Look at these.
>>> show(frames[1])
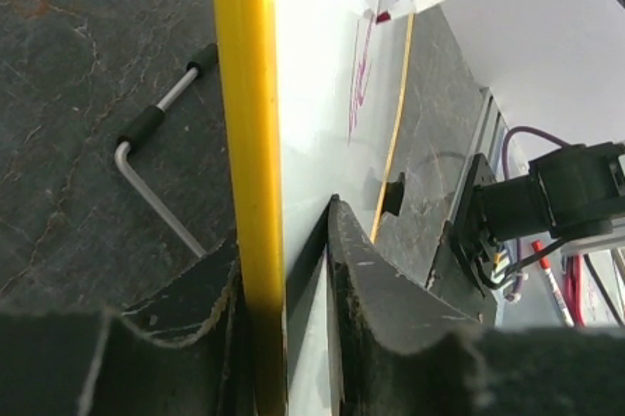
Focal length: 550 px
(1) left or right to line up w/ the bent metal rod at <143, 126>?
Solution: Left for the bent metal rod at <143, 126>.
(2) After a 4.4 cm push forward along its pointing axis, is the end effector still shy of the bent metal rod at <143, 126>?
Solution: Yes
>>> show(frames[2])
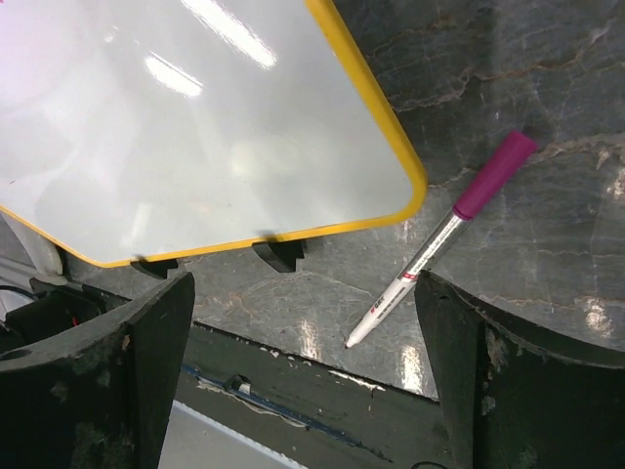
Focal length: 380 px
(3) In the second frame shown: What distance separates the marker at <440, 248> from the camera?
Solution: That's 20 cm.
